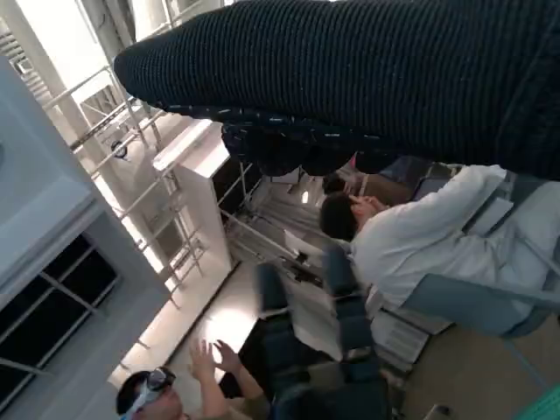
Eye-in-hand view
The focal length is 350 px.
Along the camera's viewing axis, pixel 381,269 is 102.4 centimetres out.
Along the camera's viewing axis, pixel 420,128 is 6.2 centimetres out.
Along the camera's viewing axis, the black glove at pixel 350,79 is 6.3 centimetres out.
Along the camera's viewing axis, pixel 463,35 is 5.5 centimetres out.
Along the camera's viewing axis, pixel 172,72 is 7.5 centimetres out.
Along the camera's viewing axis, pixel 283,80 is 6.6 centimetres out.
